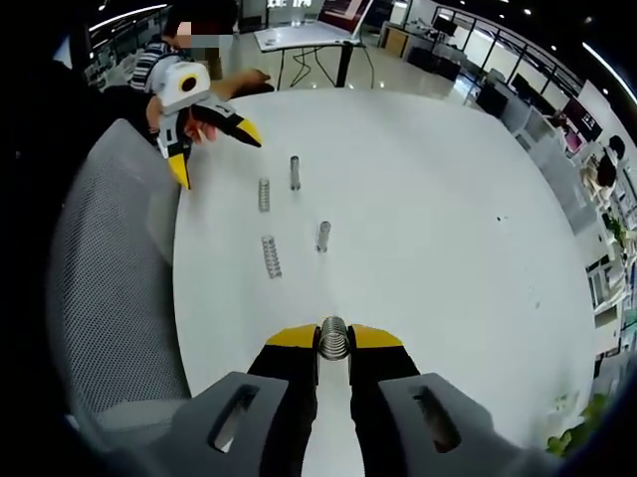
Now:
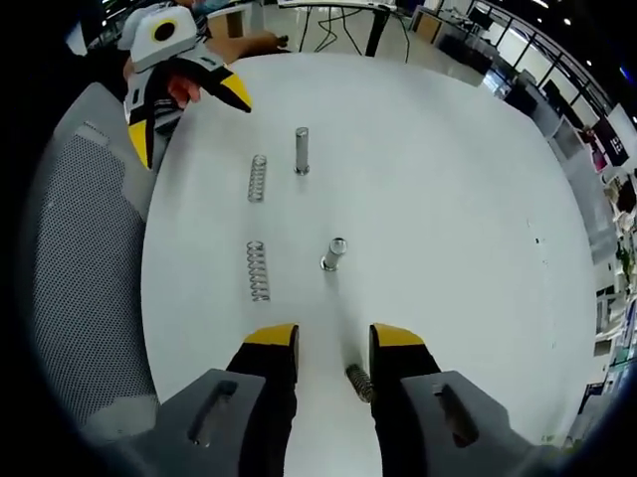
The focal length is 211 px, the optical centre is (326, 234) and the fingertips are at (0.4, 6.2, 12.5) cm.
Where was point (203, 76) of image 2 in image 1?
[221, 121]
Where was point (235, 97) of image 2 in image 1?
[248, 137]
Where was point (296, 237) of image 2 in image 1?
[296, 233]
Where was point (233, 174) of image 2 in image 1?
[245, 193]
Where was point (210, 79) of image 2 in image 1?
[227, 123]
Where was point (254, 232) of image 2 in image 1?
[265, 232]
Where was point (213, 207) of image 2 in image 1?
[232, 217]
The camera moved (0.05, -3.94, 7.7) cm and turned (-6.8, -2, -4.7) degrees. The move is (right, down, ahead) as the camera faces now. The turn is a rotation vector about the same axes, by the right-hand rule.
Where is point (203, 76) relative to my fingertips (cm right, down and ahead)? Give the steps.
In image 1: (221, 121)
Lens distortion: too large to triangulate
Depth by eye ~ 14.1 cm
Right of the camera ~ -12.6 cm
Down from the camera ~ -16.3 cm
Offset = (right, down, depth) - fingertips = (-12.6, -16.3, 14.1) - (0.4, 6.2, 12.5) = (-13.0, -22.5, 1.6) cm
If I closed now, would that point be between the fingertips? no
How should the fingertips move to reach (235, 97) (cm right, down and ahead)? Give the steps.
In image 1: (248, 137)
Lens distortion: too large to triangulate
Depth by eye ~ 15.4 cm
Right of the camera ~ -8.6 cm
Down from the camera ~ -12.9 cm
Offset = (right, down, depth) - fingertips = (-8.6, -12.9, 15.4) - (0.4, 6.2, 12.5) = (-9.0, -19.1, 2.9) cm
If I closed now, would that point be between the fingertips? no
